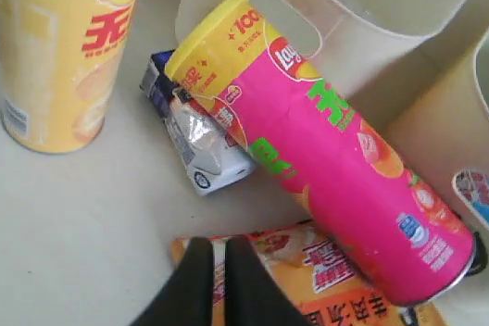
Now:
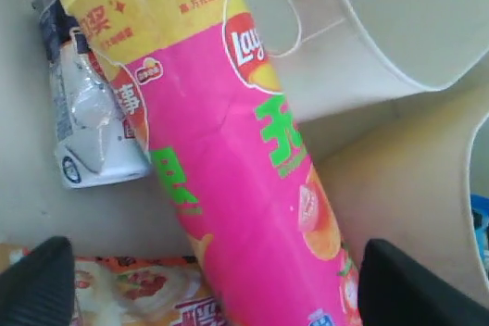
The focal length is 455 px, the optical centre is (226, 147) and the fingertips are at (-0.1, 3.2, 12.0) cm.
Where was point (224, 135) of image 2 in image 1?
[292, 116]
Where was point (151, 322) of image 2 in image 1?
[288, 262]
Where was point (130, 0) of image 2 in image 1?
[208, 57]
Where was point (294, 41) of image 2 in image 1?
[319, 42]
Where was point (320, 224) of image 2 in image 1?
[382, 155]
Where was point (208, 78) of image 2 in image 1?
[270, 85]
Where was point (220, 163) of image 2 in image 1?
[297, 135]
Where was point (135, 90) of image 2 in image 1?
[228, 109]
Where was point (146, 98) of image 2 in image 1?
[236, 111]
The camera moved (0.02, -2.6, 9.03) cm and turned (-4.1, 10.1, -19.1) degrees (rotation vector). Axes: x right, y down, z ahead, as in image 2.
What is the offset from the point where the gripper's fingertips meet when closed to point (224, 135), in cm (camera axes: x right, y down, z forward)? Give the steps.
In image 1: (292, 116)
Lens distortion: small
Corrected for the turn = (292, 116) rotated by (4.1, -10.1, 19.1) degrees = (225, 94)
Disparity in y = 94 - 135 = -41 px
Pixels from centre = 94 - 147 = -53 px
Depth = (focal length · move down - pixels from centre · move ahead) / disparity = (455 · (-2.6) - (-53) · 9.03) / (-41) = (-1183 - (-478.59)) / (-41) = -704.41 / (-41) = 17.2 cm
Right of the camera = (x - centre x) · depth / focal length = (224 - 226) · 17.2 / 455 = -0.1 cm
Down from the camera = (y - centre y) · depth / focal length = (135 - 147) · 17.2 / 455 = -0.5 cm
From the fingertips = (right, down, depth) - fingertips = (-0.1, -0.5, 17.2) - (-0.1, 3.2, 12.0) = (0.0, -3.7, 5.2) cm
Is that point where the fingertips would close? no
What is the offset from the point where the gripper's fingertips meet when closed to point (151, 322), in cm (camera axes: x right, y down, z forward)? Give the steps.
In image 1: (288, 262)
Lens distortion: small
Corrected for the turn = (288, 262) rotated by (4.1, -10.1, 19.1) degrees = (174, 229)
Disparity in y = 229 - 322 = -93 px
Pixels from centre = 229 - 147 = 82 px
Depth = (focal length · move down - pixels from centre · move ahead) / disparity = (455 · (-2.6) - 82 · 9.03) / (-93) = (-1183 - 740.46) / (-93) = -1923.46 / (-93) = 20.7 cm
Right of the camera = (x - centre x) · depth / focal length = (151 - 226) · 20.7 / 455 = -3.4 cm
Down from the camera = (y - centre y) · depth / focal length = (322 - 147) · 20.7 / 455 = 8.0 cm
From the fingertips = (right, down, depth) - fingertips = (-3.4, 8.0, 20.7) - (-0.1, 3.2, 12.0) = (-3.3, 4.8, 8.7) cm
Is that point where the fingertips would close? no
